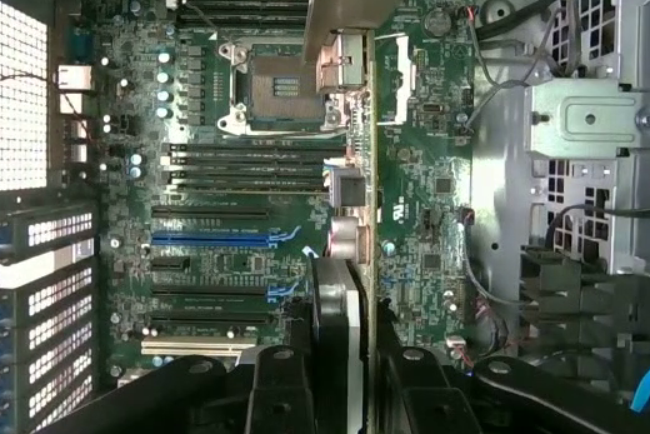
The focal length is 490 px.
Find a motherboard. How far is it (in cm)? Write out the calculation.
Location: (240, 163)
Endpoints: (99, 174), (469, 159)
Span in the image = sqrt((469 - 99)**2 + (174 - 159)**2) = 370 px
Actual span ~ 28.5 cm
Distance = focal length * actual span / span in the image = 490 * 28.5 / 370 = 37.7 cm
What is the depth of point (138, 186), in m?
0.378
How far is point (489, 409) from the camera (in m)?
0.096
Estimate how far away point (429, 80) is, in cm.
37.6
